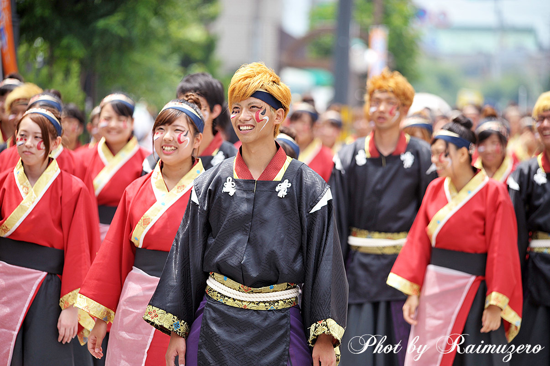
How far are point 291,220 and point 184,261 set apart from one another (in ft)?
2.00

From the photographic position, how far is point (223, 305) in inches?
221

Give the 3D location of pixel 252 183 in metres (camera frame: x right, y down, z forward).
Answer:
(-0.10, 0.00, 5.66)

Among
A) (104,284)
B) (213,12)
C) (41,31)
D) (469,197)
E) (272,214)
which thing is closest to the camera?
(272,214)

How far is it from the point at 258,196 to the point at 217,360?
2.52 feet

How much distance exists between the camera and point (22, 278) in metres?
7.35

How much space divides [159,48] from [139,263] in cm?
1428

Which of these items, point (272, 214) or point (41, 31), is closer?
point (272, 214)

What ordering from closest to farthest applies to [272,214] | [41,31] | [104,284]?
[272,214] → [104,284] → [41,31]

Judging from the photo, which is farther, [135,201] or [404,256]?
[404,256]

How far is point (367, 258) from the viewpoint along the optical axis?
9531 millimetres

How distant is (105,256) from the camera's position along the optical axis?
6.74 meters

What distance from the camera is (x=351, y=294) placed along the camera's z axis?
31.3ft

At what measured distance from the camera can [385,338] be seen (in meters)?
9.29

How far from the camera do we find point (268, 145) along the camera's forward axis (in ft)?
19.0

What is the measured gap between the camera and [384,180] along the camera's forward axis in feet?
31.8

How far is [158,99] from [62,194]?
59.3 ft

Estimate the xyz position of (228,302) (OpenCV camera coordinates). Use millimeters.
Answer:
(-213, 546, 5613)

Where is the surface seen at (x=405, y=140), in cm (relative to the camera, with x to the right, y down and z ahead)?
(106, -34, 998)

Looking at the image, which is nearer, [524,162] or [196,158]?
[196,158]

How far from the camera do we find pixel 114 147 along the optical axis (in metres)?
10.2

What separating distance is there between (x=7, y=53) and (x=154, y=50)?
25.3ft

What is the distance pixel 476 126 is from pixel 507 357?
24.2 ft
